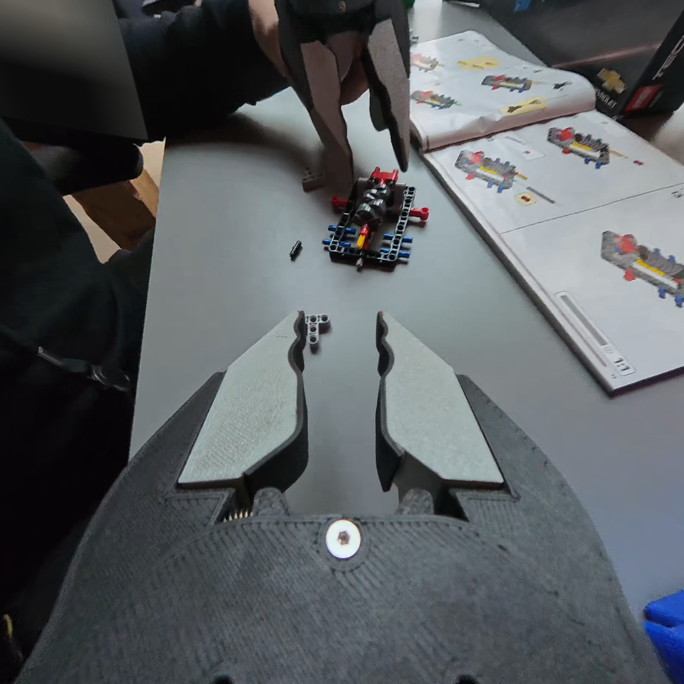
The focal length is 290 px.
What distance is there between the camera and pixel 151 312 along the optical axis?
0.23 m

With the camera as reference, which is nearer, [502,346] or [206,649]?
[206,649]

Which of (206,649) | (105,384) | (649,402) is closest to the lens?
(206,649)

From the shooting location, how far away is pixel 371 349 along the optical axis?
0.639 feet

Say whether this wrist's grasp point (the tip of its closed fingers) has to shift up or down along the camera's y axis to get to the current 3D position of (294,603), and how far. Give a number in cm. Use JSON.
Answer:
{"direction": "down", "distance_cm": 5.3}

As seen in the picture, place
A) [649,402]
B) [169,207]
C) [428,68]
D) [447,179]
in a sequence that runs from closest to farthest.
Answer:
1. [649,402]
2. [447,179]
3. [169,207]
4. [428,68]

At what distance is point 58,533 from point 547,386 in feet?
1.27

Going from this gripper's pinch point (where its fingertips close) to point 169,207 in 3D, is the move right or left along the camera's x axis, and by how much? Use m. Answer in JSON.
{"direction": "left", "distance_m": 0.172}

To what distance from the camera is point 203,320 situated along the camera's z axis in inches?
8.57

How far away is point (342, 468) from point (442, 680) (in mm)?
129

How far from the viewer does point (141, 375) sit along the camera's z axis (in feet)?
0.66

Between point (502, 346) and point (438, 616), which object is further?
point (502, 346)

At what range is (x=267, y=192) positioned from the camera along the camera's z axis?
0.936 ft

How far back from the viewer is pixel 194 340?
210 mm

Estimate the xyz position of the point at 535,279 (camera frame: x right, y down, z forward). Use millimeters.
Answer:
(140, -45, 207)

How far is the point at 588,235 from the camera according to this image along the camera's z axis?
0.729ft

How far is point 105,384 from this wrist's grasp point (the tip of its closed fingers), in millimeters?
227

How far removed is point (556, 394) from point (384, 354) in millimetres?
131

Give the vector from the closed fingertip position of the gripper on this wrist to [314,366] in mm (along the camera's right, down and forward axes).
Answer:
(-18, 30, 40)

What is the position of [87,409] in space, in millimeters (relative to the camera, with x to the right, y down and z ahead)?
(-208, 55, 235)

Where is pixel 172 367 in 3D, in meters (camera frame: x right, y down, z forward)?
(-0.119, 0.018, 0.200)

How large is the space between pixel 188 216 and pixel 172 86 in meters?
0.16

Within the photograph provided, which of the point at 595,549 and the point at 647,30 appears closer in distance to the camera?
the point at 595,549

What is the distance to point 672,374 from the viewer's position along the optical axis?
0.17m

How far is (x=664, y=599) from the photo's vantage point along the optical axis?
0.12 meters

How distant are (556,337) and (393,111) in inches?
8.49

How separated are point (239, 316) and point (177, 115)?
0.954 feet
